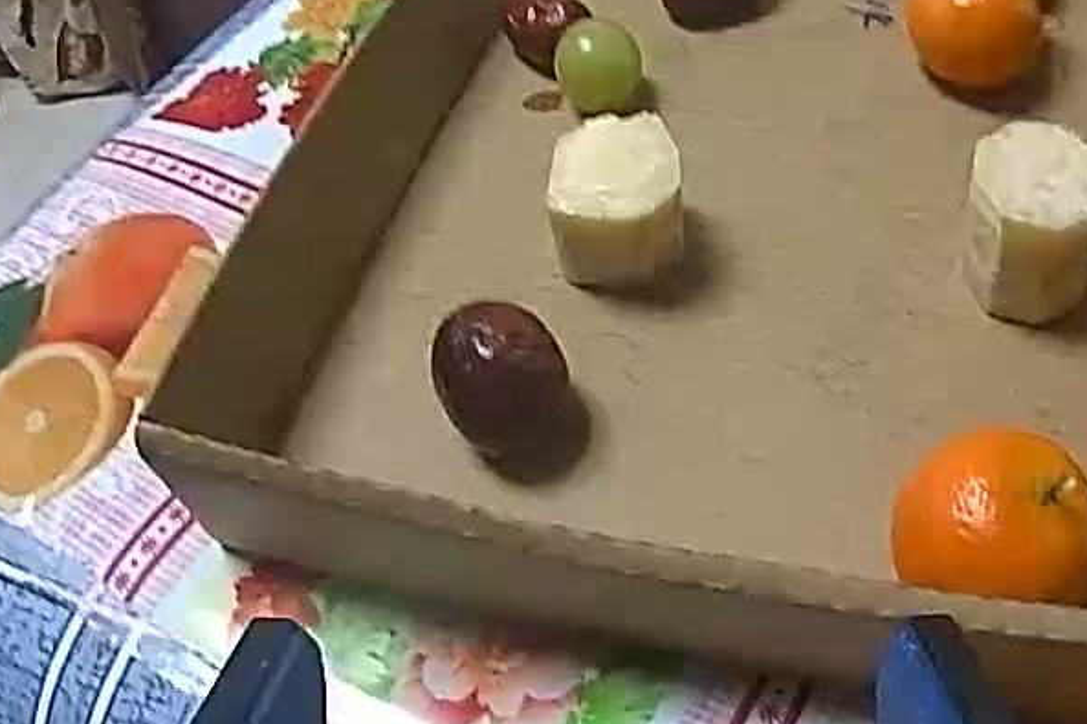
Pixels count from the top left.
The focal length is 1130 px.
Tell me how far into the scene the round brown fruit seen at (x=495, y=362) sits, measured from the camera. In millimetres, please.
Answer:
205 mm
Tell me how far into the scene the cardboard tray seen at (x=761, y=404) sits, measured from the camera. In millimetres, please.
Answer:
223 mm
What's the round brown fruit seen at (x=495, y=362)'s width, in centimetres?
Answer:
2.4 cm
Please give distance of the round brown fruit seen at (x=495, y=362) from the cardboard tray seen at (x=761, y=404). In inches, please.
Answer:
2.1 in
